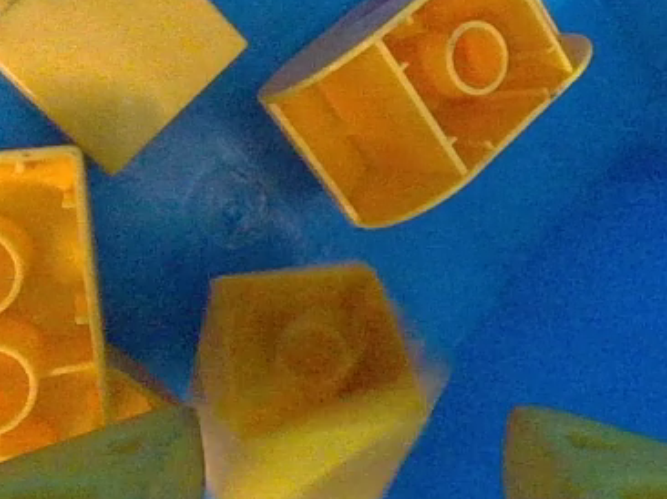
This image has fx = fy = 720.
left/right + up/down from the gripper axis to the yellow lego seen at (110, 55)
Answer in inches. left 1.5 in, then up 1.6 in
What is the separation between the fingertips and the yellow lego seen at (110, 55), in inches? ~2.7 in
